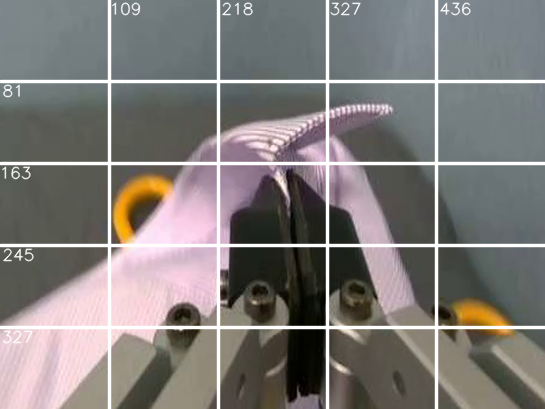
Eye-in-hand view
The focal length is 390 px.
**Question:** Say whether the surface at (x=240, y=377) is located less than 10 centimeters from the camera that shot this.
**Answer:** Yes

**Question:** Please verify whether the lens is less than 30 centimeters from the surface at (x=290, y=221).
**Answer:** Yes

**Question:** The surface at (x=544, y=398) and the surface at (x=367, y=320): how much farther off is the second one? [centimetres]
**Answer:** 2.5 centimeters

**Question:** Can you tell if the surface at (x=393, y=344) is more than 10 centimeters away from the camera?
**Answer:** No

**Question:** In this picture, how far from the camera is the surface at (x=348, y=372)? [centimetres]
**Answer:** 9.2 centimeters

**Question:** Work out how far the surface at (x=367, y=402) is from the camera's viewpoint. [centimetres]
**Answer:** 9.3 centimeters

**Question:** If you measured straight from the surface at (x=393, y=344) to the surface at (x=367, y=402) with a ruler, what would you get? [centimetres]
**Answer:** 2.1 centimeters

